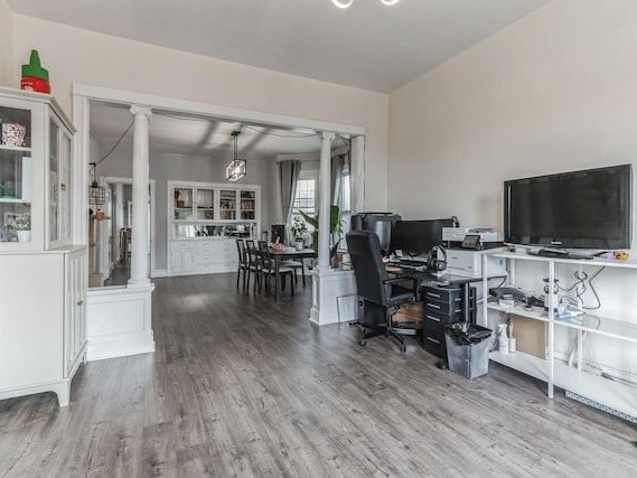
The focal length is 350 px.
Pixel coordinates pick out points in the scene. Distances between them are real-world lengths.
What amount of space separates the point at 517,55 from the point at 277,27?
2175mm

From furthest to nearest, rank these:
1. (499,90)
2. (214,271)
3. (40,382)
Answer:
(214,271) > (499,90) > (40,382)

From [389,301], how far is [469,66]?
2.55 metres

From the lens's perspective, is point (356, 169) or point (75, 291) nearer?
point (75, 291)

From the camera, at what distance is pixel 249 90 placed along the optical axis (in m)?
3.95

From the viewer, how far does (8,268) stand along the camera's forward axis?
2173mm

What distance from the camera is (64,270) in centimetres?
233

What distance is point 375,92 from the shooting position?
4.74m

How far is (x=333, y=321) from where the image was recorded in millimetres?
4351

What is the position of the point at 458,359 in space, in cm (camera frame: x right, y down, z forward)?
(112, 97, 283)

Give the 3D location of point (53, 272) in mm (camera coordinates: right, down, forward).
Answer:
(-1726, 218, 2294)

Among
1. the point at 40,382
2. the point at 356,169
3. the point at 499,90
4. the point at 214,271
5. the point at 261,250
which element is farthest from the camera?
the point at 214,271

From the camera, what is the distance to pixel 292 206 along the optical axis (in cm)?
874

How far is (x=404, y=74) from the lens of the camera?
4205mm

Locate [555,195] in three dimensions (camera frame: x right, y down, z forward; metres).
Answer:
(1.78, -0.33, 2.64)

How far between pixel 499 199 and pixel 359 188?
1842 mm

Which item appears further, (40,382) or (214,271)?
(214,271)

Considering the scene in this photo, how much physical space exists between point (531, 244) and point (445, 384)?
1.30 meters

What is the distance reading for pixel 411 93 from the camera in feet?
14.6

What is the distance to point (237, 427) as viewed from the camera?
2.11m

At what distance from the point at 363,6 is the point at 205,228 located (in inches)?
263

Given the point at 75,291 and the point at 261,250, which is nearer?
the point at 75,291

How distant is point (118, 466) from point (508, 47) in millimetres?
4242
